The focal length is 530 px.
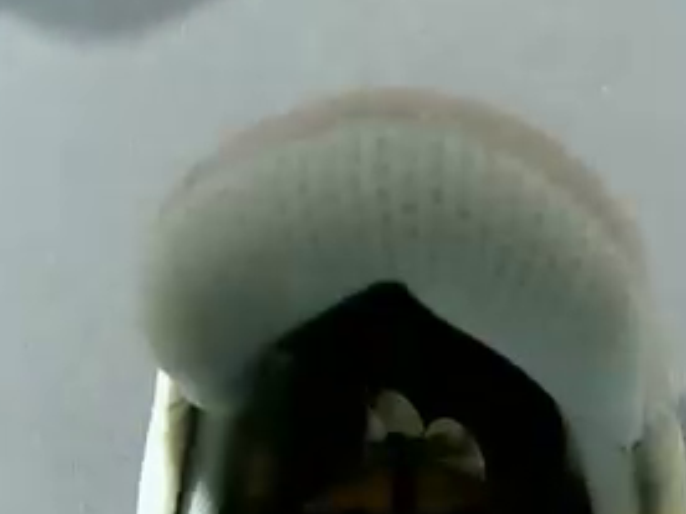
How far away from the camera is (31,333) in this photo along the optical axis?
0.163 m

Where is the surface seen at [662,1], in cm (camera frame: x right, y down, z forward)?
(12.6, -10.8, 16.8)

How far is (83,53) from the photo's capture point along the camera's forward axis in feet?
0.640

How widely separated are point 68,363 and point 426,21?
17.2 centimetres

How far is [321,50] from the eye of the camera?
17.7 cm

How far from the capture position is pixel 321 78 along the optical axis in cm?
17.4

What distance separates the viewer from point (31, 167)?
7.18 inches

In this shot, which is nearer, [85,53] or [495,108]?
[495,108]

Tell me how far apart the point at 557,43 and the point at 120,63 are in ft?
0.551

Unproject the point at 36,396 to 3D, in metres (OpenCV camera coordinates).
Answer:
(-0.109, 0.046, 0.157)

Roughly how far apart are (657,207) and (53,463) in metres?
0.218

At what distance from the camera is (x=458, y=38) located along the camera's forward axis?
172 mm

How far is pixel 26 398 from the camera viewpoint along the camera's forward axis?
0.516ft

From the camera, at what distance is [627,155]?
5.99 inches

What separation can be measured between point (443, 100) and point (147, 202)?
0.104m

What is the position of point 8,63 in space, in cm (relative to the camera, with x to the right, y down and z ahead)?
(-16.4, -9.1, 20.3)

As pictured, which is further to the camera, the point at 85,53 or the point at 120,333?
the point at 85,53

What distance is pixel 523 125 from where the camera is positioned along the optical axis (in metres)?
0.159

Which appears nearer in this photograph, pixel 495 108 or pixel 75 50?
pixel 495 108

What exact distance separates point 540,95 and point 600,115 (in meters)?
0.022

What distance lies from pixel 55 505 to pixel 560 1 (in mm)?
257
